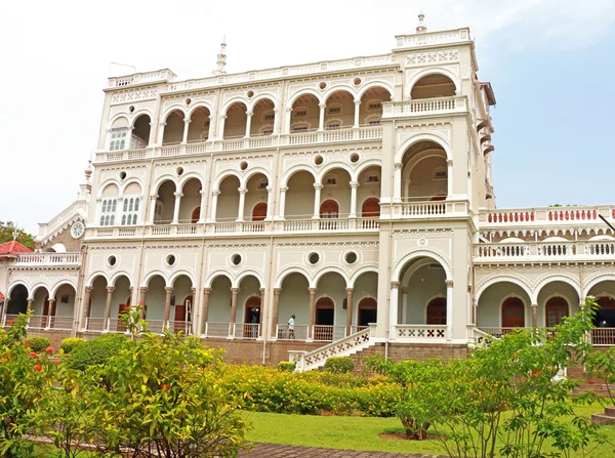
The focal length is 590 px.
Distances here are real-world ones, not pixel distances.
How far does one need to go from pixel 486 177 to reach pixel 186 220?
673 inches

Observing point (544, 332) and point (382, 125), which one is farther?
point (382, 125)

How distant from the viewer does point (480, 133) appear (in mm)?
31766

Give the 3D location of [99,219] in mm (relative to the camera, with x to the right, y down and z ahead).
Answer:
(-11662, -518, 33375)

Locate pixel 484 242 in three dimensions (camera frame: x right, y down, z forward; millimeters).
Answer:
(7981, 601, 26812)

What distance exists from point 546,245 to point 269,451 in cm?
1874

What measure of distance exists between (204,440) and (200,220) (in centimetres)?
2496

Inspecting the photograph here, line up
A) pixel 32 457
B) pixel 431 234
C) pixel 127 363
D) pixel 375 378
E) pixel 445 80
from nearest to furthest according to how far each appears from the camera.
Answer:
pixel 127 363, pixel 32 457, pixel 375 378, pixel 431 234, pixel 445 80

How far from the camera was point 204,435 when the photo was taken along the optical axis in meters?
6.18

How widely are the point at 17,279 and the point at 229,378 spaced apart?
26974mm

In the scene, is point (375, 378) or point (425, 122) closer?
point (375, 378)

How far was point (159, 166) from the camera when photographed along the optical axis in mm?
32625

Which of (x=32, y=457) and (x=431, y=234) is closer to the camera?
(x=32, y=457)

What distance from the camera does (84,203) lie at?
38.1 metres

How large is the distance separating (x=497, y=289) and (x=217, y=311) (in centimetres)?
1423

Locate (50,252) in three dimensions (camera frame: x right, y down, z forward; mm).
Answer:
(-15778, 1449, 36500)

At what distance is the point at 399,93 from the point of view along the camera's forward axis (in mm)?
28125

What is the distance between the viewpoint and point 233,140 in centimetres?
3131

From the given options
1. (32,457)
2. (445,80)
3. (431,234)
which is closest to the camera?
(32,457)

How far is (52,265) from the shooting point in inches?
1389

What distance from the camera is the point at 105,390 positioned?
620 centimetres

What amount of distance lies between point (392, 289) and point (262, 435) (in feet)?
43.7

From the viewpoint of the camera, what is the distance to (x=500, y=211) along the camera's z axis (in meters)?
27.3
